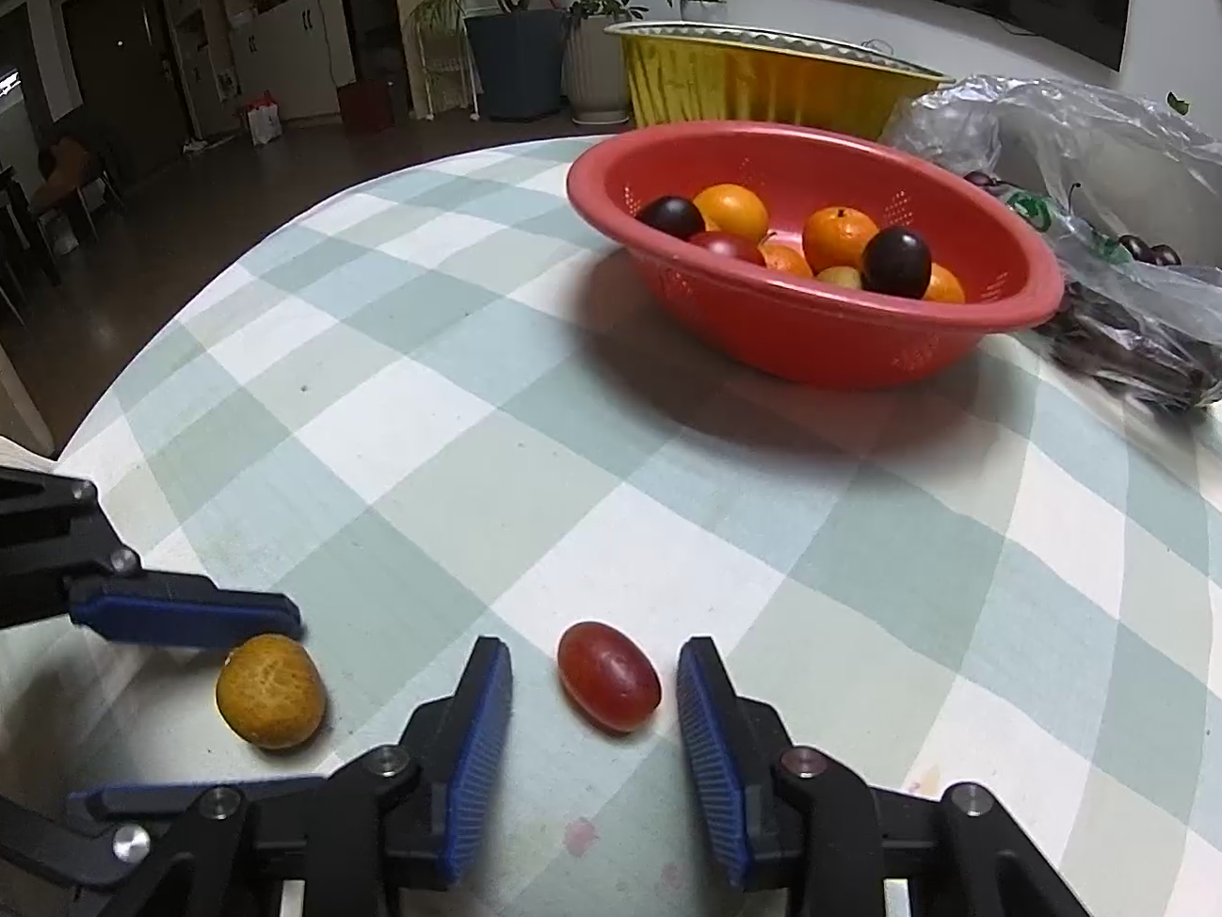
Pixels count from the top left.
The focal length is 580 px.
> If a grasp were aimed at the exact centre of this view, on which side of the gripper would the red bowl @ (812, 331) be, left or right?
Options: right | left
right
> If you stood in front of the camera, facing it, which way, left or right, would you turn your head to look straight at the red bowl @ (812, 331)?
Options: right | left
left
